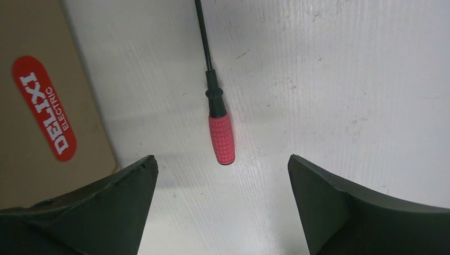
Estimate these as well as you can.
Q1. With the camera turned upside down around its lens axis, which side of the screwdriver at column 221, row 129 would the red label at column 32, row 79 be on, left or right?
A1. right

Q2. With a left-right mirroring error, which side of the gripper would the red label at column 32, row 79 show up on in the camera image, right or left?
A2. right

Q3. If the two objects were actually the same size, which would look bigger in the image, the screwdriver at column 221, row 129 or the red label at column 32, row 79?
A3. the red label

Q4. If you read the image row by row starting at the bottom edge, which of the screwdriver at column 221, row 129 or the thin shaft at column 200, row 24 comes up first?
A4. the screwdriver

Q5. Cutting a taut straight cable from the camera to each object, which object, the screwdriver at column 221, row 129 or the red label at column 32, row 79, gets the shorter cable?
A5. the red label

